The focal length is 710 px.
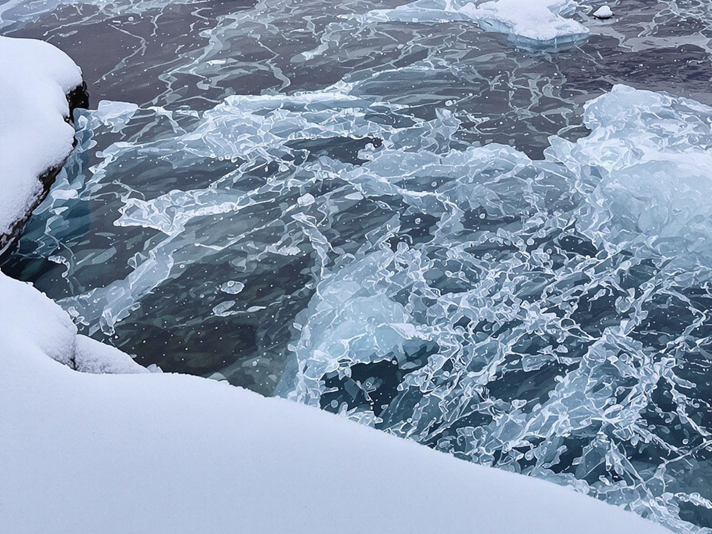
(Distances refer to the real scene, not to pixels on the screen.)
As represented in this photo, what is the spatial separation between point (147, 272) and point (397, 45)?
6031 millimetres

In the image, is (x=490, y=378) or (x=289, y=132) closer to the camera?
(x=490, y=378)

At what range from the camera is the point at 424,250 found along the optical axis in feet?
23.9

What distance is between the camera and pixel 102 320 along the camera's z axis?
6.79 m

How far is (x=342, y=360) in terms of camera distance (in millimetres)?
6162

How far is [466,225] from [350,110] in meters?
3.01

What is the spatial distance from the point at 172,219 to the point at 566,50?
669 cm

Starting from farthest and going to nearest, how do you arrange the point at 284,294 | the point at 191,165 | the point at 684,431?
the point at 191,165 → the point at 284,294 → the point at 684,431

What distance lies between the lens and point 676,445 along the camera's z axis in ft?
17.1

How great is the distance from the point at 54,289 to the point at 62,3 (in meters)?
8.36

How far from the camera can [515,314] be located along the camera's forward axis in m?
6.45

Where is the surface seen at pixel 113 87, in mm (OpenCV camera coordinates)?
(-3555, -2641, 10625)

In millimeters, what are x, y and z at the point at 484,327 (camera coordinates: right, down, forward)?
(1162, 546, 6347)

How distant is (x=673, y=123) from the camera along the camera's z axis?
8.70m

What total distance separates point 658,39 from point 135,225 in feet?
27.4

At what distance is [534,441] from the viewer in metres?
5.35

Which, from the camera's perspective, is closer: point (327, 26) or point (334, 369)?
point (334, 369)

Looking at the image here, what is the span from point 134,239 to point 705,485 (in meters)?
5.91

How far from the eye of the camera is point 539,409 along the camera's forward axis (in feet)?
18.3

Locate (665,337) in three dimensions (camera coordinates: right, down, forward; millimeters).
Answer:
(2734, 626, 6086)

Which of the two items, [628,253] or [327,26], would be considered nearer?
[628,253]

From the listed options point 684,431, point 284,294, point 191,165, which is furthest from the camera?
point 191,165

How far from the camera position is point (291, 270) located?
7218 millimetres
